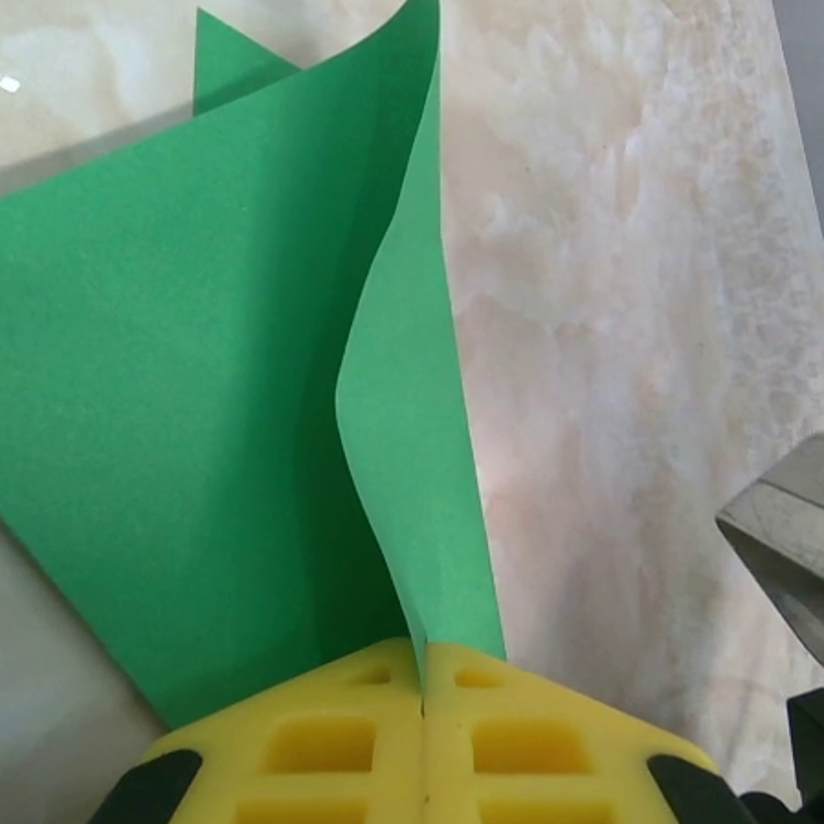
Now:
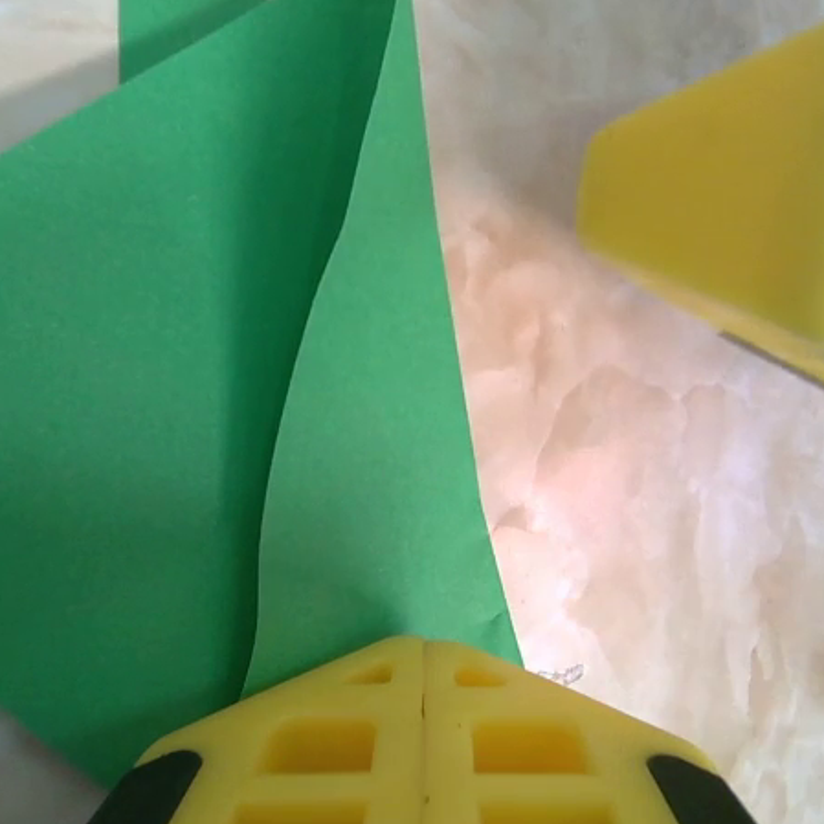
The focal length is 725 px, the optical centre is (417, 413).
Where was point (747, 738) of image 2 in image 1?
[642, 651]
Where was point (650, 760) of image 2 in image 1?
on the gripper
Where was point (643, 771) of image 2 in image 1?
on the gripper
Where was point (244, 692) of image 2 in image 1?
on the gripper
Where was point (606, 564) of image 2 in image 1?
[504, 483]
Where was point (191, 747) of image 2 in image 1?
on the gripper
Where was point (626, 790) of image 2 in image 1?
on the gripper
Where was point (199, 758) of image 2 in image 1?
on the gripper
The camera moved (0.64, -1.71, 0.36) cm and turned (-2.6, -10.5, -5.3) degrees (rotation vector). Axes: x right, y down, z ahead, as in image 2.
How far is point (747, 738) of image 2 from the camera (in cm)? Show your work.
Match in image 1: (642, 651)
Lens distortion: small
Without the rotation = (642, 651) rotated by (2.6, 10.5, 5.3) degrees = (770, 659)
Parallax in y = 659 - 738 = -79 px
Pixels from centre = 659 - 413 = 246 px
Depth = (focal length * move down - pixels from centre * move ahead) / parallax = (725 * (-1.71) - 246 * 0.36) / (-79) = (-1239.75 - 88.56) / (-79) = -1328.31 / (-79) = 16.8 cm
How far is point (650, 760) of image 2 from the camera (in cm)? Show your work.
Match in image 1: it moves with the camera, so can't triangulate
Depth by eye ≈ 6.3 cm
